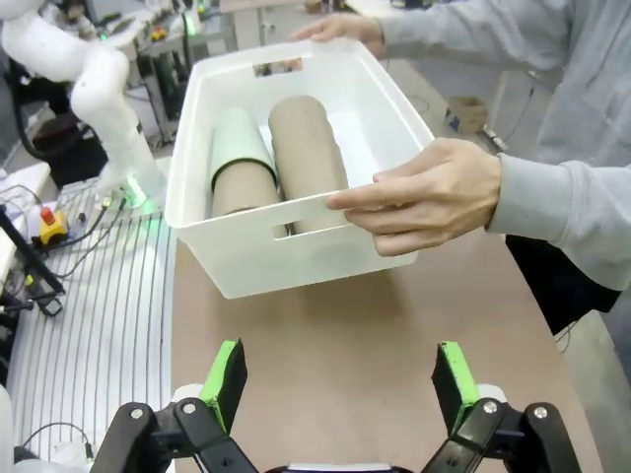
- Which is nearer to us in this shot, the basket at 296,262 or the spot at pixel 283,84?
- It looks like the basket at 296,262 is nearer.
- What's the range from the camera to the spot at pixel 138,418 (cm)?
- Approximately 8.6 cm.
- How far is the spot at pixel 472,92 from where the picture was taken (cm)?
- Its depth is about 284.0 cm.
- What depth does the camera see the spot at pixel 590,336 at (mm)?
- The camera is 1364 mm from the spot at pixel 590,336.
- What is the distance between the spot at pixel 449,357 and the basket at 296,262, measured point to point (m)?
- Straight line: 0.252 m.
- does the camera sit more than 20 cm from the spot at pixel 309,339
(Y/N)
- Y
